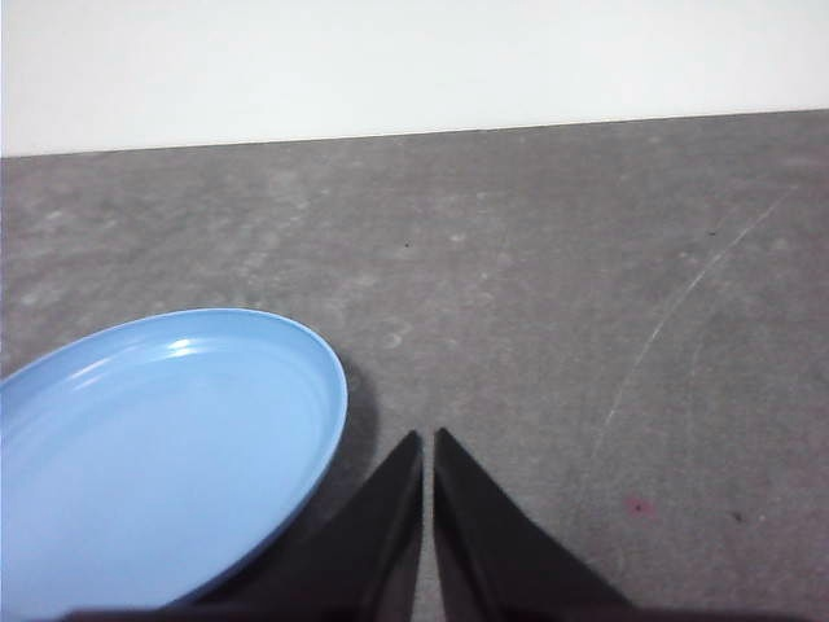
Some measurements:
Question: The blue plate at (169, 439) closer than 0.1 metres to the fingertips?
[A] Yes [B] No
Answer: [B]

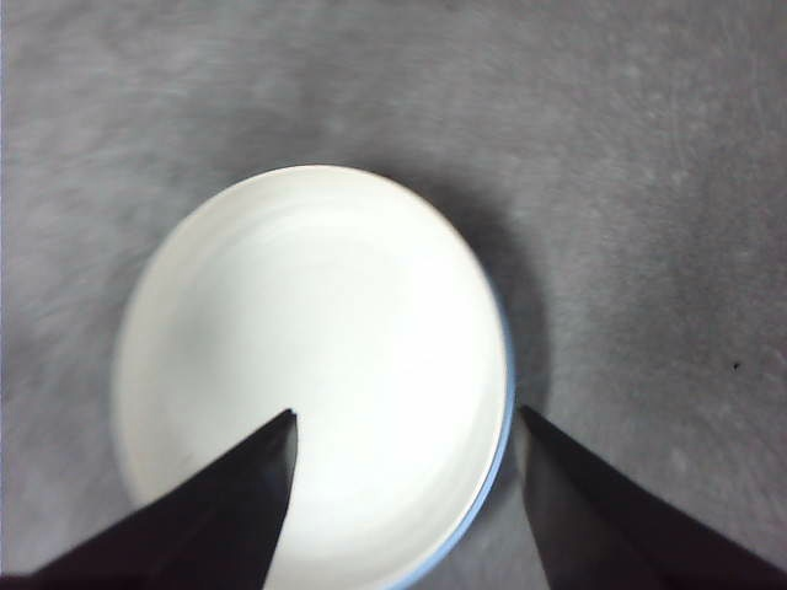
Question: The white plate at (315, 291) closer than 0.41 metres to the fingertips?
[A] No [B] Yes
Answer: [B]

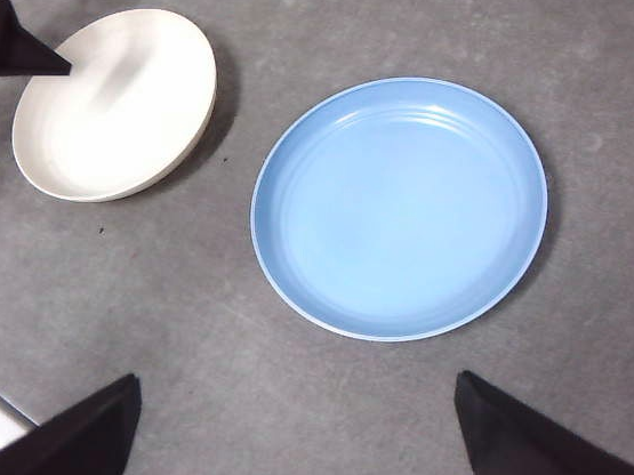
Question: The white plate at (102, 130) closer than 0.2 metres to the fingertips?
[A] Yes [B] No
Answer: [B]

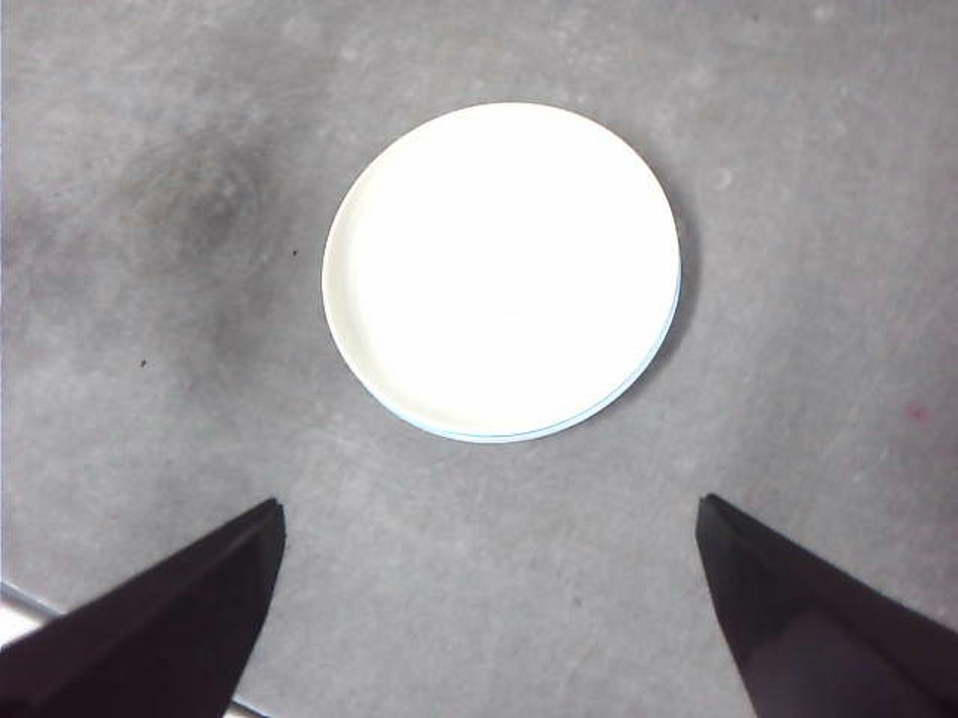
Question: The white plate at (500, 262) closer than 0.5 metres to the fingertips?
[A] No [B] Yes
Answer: [B]

